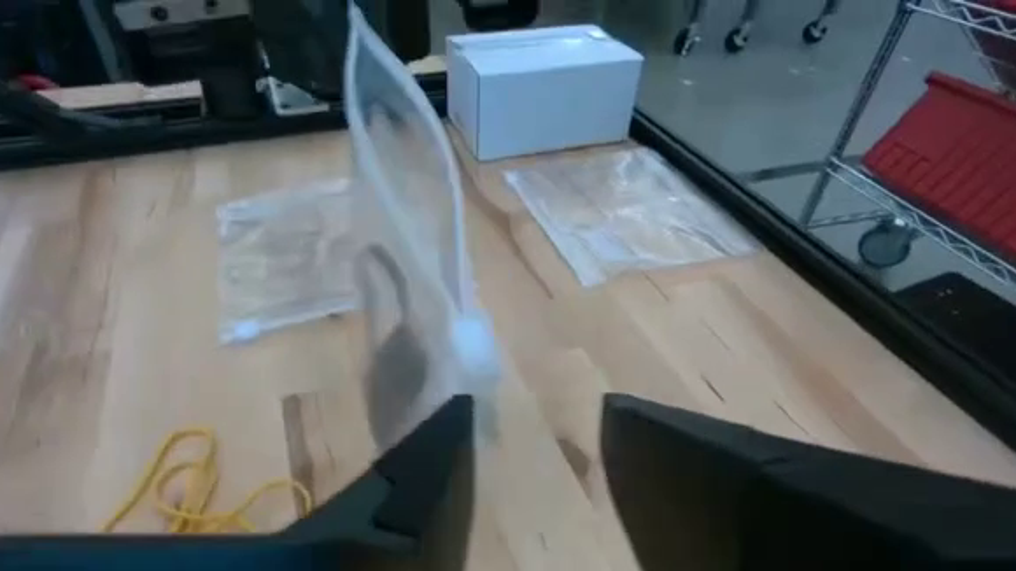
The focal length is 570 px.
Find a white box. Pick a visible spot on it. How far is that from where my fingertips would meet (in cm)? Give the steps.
Where the fingertips would meet: pixel (537, 415), depth ≈ 10.9 cm
White box: pixel (545, 84), depth ≈ 48.7 cm
Forward = object depth - fingertip depth = 48.7 - 10.9 = 37.8 cm
Right of the fingertips ≈ 4.4 cm
Down from the fingertips ≈ -22.0 cm
Distance = √(forward² + right² + down²) = √(37.8² + 4.4² + (-22.0)²) = 44.0 cm
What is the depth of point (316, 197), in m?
0.46
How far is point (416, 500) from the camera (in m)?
0.06
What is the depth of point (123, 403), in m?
0.30
